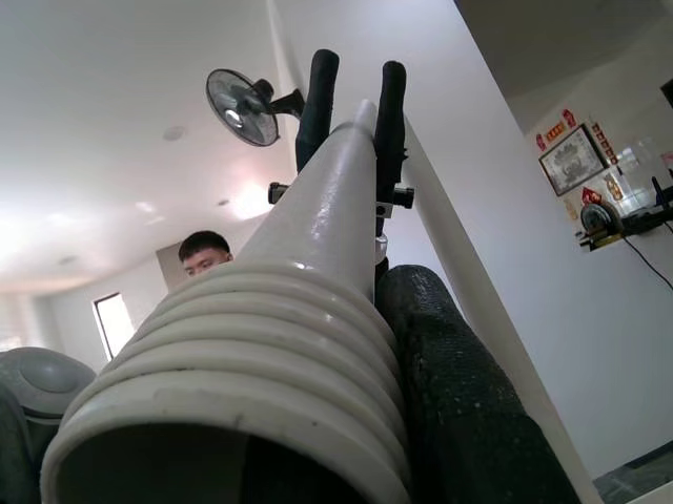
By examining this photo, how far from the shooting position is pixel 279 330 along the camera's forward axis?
0.072 meters

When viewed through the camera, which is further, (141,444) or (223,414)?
(141,444)

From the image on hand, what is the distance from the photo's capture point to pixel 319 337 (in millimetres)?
73

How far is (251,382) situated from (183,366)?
1.2 cm

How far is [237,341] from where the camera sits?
0.231 ft

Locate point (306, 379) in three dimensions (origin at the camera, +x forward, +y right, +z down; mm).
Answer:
(66, -5, 20)

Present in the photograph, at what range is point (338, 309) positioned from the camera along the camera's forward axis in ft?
0.236

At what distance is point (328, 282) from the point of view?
0.235 feet

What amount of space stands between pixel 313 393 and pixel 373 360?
0.012 m

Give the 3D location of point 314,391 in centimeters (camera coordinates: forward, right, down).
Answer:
(6.6, -0.3, 2.2)

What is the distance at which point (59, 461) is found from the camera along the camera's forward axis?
0.067 m

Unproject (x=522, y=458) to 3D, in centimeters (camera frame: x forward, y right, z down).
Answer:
(6.1, 2.7, 3.1)

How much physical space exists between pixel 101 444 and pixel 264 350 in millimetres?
36

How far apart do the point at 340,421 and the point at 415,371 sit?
15mm

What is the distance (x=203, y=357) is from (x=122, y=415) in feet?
0.044

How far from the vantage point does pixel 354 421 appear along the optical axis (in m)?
0.067

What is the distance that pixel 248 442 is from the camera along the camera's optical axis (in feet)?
0.236

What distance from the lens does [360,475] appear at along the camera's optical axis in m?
0.062
